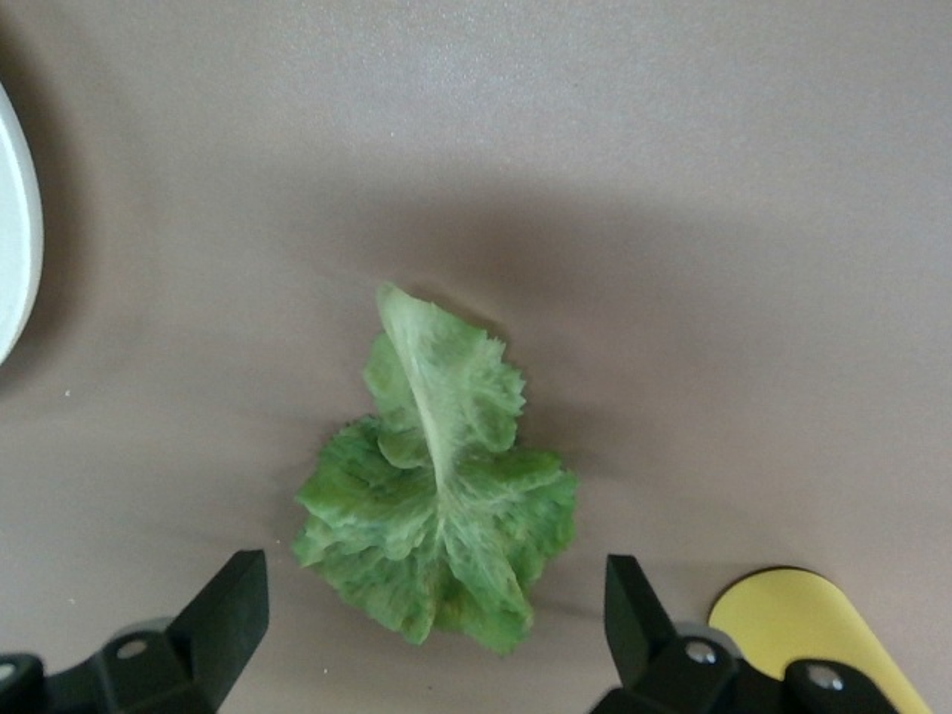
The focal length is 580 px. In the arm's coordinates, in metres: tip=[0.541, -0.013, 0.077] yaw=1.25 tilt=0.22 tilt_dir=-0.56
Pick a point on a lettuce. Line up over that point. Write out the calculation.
Lettuce: pixel (438, 519)
Where the gripper would land: (459, 457)
Error right in the image: about -0.009 m
Error up in the image: about -0.030 m
Image right, in the arm's axes = (cos(yaw), sin(yaw)) = (cos(1.25), sin(1.25)) = (0.315, 0.949)
Image up, in the arm's axes = (-sin(yaw), cos(yaw)) = (-0.949, 0.315)
Move = error right * image right + error up * image up = -0.009 * (0.315, 0.949) + (-0.030) * (-0.949, 0.315) = (0.026, -0.018) m
New position = tip + move = (0.541, -0.013) + (0.026, -0.018) = (0.567, -0.031) m
Length of the move = sqrt(0.026^2 + (-0.018)^2) = 0.032 m
Already lined up (within 0.02 m)? 0.032 >= 0.02, so no
